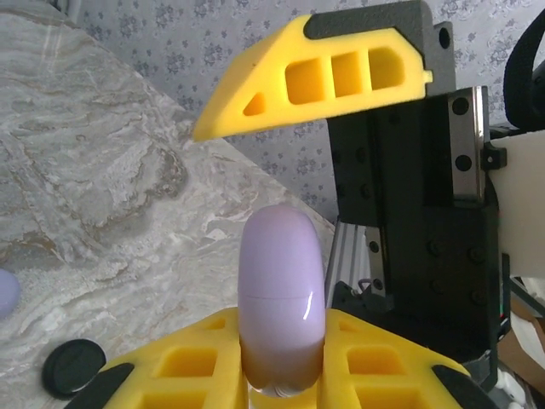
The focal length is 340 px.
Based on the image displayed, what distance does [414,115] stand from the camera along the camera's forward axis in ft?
0.407

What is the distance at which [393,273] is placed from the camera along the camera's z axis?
150mm

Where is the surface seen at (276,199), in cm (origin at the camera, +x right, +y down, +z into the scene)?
(-0.1, -1.0, 65.3)

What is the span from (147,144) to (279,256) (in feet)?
1.708

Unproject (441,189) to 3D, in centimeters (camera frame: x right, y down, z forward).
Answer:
(6.4, -0.6, 12.9)

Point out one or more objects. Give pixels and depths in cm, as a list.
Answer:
- black case (74, 368): 28.5 cm

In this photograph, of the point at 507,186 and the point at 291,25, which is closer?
the point at 291,25

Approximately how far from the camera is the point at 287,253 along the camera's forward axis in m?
0.073

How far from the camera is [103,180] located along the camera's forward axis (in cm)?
44.6

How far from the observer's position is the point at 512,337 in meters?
0.514

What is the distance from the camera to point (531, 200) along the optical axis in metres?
0.113

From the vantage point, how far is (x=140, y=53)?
696 millimetres

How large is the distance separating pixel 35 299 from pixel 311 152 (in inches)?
21.52

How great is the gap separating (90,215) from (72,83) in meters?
0.257

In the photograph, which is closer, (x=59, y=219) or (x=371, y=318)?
(x=371, y=318)

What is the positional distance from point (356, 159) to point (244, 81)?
0.080m

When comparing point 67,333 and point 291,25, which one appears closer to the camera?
point 291,25

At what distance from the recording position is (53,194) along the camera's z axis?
0.391 metres
